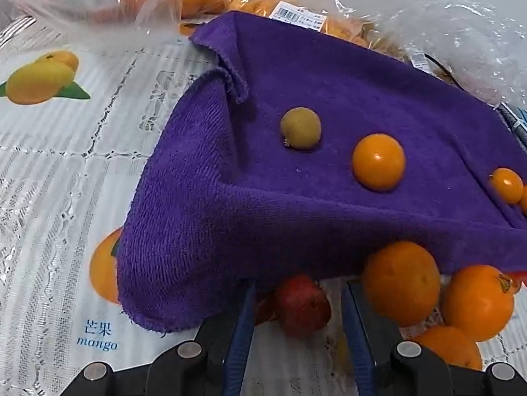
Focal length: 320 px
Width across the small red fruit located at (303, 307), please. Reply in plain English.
It's about 2.0 cm across.
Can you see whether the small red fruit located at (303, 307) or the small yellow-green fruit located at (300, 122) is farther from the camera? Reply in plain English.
The small yellow-green fruit sits farther back.
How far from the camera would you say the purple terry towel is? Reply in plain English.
It's roughly 11.0 cm from the lens.
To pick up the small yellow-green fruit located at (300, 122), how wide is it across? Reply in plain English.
Looks like 2.4 cm.
